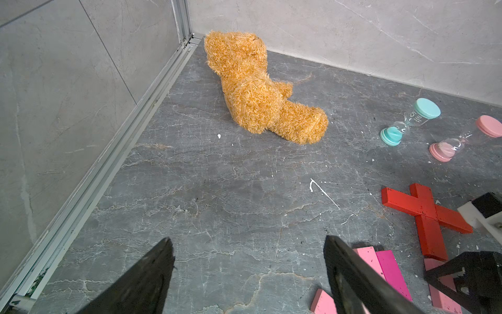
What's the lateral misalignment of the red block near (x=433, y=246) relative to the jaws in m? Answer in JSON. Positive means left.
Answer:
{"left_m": -0.30}
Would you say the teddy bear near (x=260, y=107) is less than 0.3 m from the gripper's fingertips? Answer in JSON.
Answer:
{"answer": true}
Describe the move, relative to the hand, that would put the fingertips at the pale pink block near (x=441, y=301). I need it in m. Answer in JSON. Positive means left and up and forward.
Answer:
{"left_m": -0.27, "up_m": -0.20, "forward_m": 0.07}
